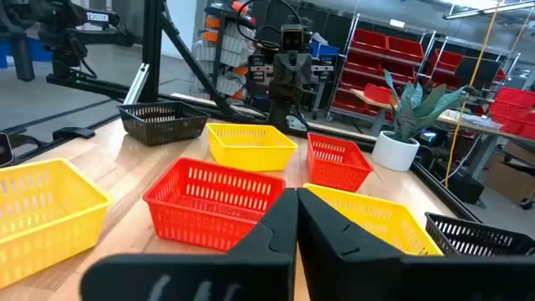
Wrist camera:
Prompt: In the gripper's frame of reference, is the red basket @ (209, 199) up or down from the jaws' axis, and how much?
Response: 141 mm down

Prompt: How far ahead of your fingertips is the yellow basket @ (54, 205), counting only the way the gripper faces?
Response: roughly 171 mm

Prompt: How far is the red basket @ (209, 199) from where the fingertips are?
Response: roughly 294 mm

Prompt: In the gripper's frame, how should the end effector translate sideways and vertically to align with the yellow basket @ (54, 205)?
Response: 255 mm left; 109 mm down

